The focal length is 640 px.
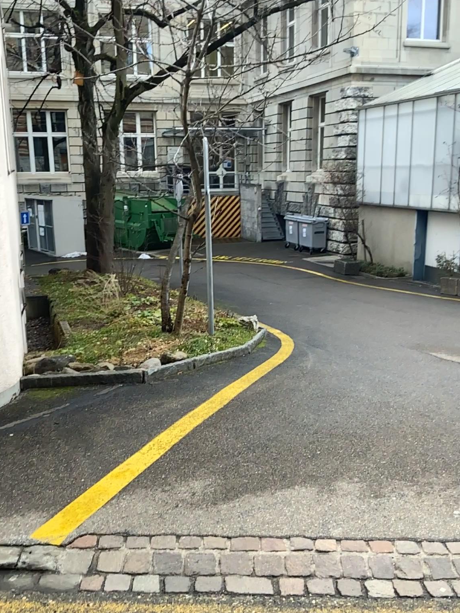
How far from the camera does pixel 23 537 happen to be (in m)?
2.78

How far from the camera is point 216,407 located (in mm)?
4582

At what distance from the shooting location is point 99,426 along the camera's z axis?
4149 millimetres

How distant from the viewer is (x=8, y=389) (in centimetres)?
460

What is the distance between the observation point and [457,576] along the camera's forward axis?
2563 millimetres

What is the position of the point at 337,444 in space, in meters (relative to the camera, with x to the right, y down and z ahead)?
(0.66, 0.84, 3.94)

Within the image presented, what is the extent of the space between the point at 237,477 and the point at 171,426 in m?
0.88

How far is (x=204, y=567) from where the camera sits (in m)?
2.60

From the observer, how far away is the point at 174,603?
2409 mm

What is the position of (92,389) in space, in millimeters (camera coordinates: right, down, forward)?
(-1061, 646, 4964)

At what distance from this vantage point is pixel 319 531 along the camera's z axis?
2870mm

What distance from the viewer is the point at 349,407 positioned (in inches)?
183

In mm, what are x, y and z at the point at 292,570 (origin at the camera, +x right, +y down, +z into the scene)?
(246, 1049, 2552)

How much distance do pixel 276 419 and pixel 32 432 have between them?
1597 mm
